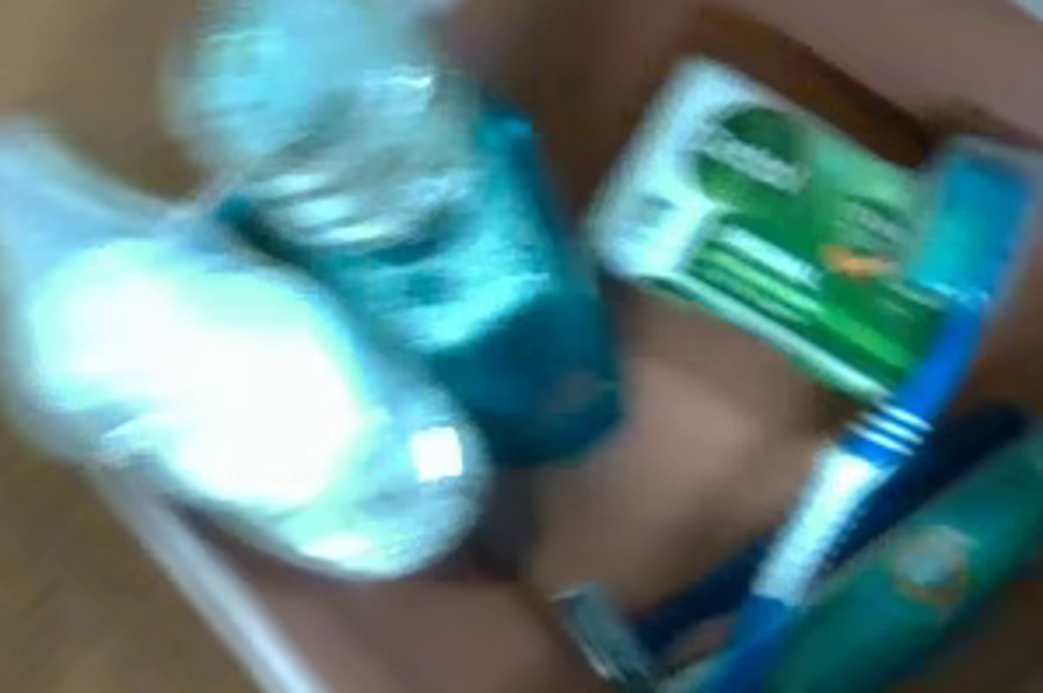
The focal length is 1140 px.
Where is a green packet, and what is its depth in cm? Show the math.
Pixel: (750, 215)
Edge pixels: (627, 148), (939, 307)
Size in pixels = √((939 − 627)² + (307 − 148)²) = 350 px
Physical size ≈ 8.1 cm
Depth = focal length × physical size ÷ size in pixels = 1140 × 8.1 ÷ 350 = 26.4 cm
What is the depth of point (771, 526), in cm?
28.5
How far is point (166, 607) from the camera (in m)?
0.335
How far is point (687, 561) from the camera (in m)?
0.290
